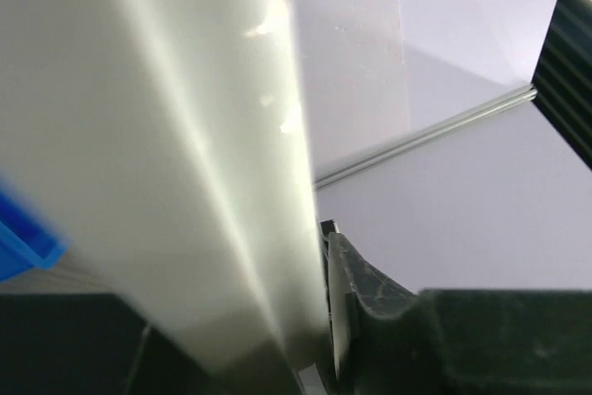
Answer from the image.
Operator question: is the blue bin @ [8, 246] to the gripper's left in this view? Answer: Yep
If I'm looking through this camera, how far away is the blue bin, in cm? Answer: 29.2 centimetres
